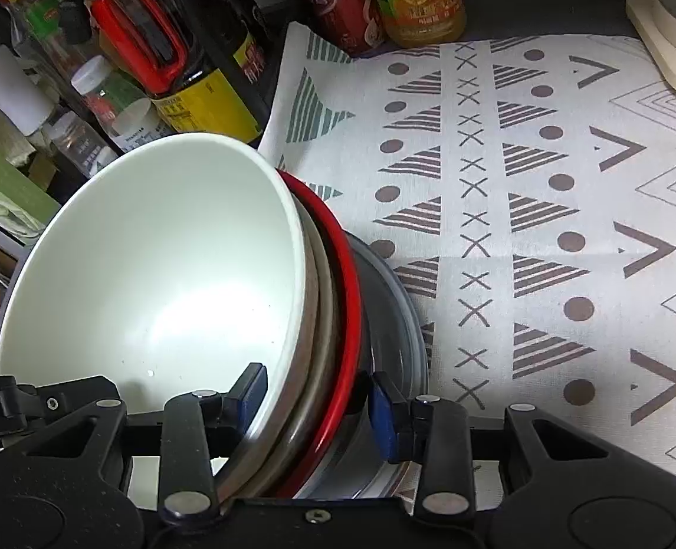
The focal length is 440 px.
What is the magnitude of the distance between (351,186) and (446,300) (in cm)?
11.8

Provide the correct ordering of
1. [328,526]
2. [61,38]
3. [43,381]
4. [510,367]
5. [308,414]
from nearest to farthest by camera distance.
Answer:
[328,526] → [308,414] → [43,381] → [510,367] → [61,38]

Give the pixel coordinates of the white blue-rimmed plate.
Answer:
(398, 329)

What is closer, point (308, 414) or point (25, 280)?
point (308, 414)

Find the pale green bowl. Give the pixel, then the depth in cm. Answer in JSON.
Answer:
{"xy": [163, 283], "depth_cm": 18.9}

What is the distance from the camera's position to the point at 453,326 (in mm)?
244

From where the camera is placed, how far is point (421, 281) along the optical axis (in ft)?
0.86

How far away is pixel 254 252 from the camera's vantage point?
6.79 inches

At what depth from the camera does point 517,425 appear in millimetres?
81

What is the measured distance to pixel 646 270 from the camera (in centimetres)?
21.4

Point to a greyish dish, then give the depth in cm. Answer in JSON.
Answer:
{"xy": [325, 295], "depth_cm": 12.2}

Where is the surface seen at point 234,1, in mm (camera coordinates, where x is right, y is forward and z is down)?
(-91, 336, -248)

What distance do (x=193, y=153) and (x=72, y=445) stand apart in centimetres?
11.3

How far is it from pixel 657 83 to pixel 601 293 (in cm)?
20.5

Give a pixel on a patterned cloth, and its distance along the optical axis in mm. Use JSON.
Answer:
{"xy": [569, 211], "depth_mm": 250}

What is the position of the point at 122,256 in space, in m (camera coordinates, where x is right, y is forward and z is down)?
(-0.096, 0.179, -0.008)

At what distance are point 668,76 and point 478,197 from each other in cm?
20.3

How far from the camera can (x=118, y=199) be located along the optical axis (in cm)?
16.6

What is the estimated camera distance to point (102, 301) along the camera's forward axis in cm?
17.9

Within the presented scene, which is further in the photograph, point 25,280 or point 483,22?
point 483,22

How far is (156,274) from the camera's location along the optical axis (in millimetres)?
187
